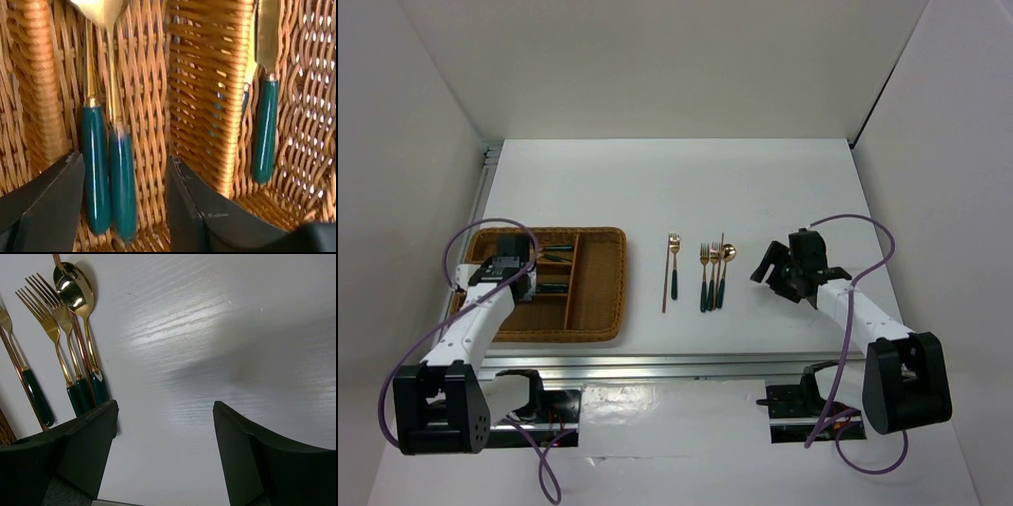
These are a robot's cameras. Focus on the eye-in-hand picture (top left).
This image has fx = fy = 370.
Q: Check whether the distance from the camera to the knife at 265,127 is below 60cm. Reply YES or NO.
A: YES
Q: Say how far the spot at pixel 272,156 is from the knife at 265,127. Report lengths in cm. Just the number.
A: 2.6
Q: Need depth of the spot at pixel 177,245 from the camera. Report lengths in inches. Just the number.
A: 4.3
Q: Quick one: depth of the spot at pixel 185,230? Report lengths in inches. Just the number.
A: 3.6
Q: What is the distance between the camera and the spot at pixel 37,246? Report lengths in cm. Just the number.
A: 8.6
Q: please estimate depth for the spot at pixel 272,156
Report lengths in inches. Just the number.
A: 10.8
